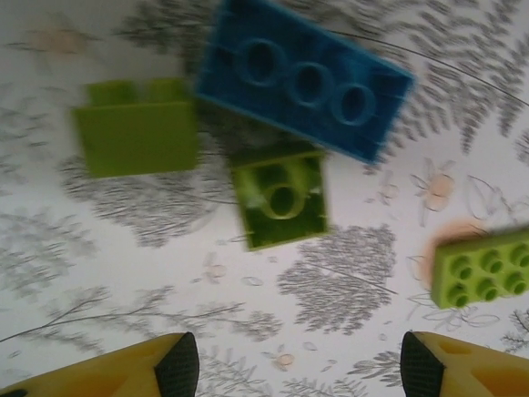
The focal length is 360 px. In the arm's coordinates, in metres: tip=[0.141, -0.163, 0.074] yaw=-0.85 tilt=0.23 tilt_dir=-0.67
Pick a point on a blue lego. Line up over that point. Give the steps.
Blue lego: pixel (274, 67)
Spot straight below the gripper: (263, 240)
Error right in the image ~ 0.004 m
Error up in the image ~ 0.068 m
Image right, in the arm's axes = (cos(yaw), sin(yaw)) = (cos(-0.85), sin(-0.85)) = (0.660, -0.751)
Image up, in the arm's axes = (-sin(yaw), cos(yaw)) = (0.751, 0.660)
Move = error right * image right + error up * image up = 0.004 * (0.660, -0.751) + 0.068 * (0.751, 0.660) = (0.054, 0.042) m
Target = tip + move = (0.141, -0.163) + (0.054, 0.042) = (0.195, -0.121) m
Distance to move = sqrt(0.054**2 + 0.042**2) = 0.068 m
Lined up already (within 0.02 m)? 0.068 >= 0.02, so no
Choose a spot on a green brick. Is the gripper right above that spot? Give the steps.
Green brick: pixel (484, 269)
Spot straight below the gripper: (263, 240)
Error right in the image ~ 0.103 m
Error up in the image ~ -0.021 m
Image right, in the arm's axes = (cos(yaw), sin(yaw)) = (cos(-0.85), sin(-0.85)) = (0.660, -0.751)
Image up, in the arm's axes = (-sin(yaw), cos(yaw)) = (0.751, 0.660)
Move = error right * image right + error up * image up = 0.103 * (0.660, -0.751) + (-0.021) * (0.751, 0.660) = (0.052, -0.091) m
Target = tip + move = (0.141, -0.163) + (0.052, -0.091) = (0.193, -0.254) m
Distance to move = sqrt(0.052**2 + (-0.091)**2) = 0.105 m
Lined up (within 0.02 m)? 0.105 >= 0.02, so no
